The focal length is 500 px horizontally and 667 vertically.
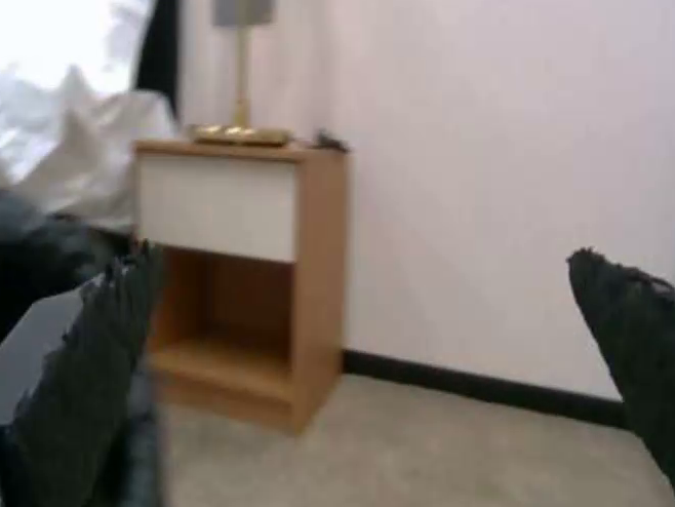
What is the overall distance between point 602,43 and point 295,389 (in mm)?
845

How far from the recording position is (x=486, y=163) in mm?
1168

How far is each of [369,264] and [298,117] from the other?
0.346 m

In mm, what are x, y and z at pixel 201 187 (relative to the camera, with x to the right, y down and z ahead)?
(-277, -100, 1015)

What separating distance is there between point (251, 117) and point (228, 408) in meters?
0.609

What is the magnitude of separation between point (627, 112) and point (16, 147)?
1.162 meters

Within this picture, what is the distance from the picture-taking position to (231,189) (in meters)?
0.996

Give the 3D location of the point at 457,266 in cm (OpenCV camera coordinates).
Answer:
(28.7, 2.4, 120.8)

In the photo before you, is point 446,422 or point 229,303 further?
point 229,303

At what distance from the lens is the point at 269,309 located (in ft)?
4.310

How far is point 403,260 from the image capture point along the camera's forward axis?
4.097 ft

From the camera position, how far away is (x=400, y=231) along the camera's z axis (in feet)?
4.092

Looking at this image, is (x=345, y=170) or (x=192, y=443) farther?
(x=345, y=170)

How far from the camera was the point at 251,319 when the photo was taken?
133.3cm

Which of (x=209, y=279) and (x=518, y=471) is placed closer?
(x=518, y=471)

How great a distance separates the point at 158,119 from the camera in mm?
1302

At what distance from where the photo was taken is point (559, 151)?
1.114 meters

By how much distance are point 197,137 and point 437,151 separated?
0.555m

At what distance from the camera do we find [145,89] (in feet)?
4.310

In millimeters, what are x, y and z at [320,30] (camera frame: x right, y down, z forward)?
(-44, -426, 1278)

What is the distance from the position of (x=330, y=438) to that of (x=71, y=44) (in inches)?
33.42
